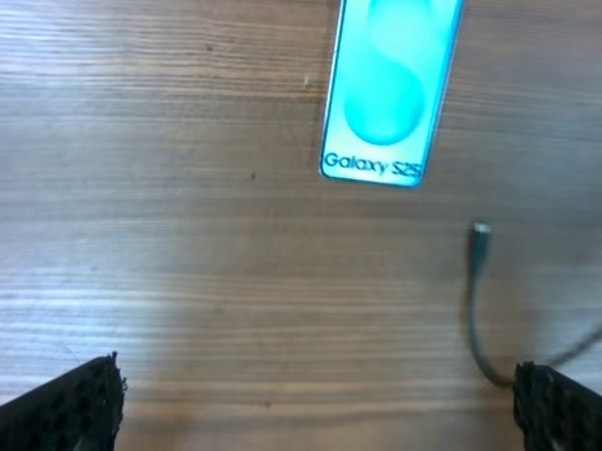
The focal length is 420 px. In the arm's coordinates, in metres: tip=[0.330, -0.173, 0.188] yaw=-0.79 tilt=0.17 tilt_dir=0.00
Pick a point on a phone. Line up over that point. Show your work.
Phone: at (397, 33)
Spot straight below the gripper: (290, 188)
Gap right in the picture ~ 0.065 m
Gap up in the picture ~ 0.096 m
Picture right, in the arm's axes = (cos(yaw), sin(yaw)) = (cos(-0.79), sin(-0.79)) = (0.704, -0.710)
Picture up, in the arm's axes = (-sin(yaw), cos(yaw)) = (0.710, 0.704)
Move = gap right * picture right + gap up * picture up = 0.065 * (0.704, -0.710) + 0.096 * (0.710, 0.704) = (0.114, 0.021) m
Target = tip + move = (0.330, -0.173) + (0.114, 0.021) = (0.444, -0.152) m
Length of the move = sqrt(0.114**2 + 0.021**2) = 0.116 m
Lined up already (within 0.02 m)? 0.116 >= 0.02, so no
